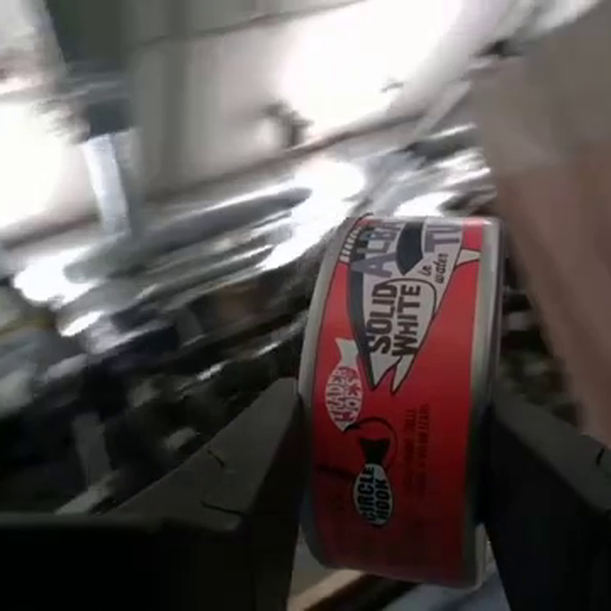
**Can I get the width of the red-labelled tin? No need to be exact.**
3 cm

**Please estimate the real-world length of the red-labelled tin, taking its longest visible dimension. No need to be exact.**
6 cm

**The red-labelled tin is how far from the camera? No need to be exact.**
9 cm

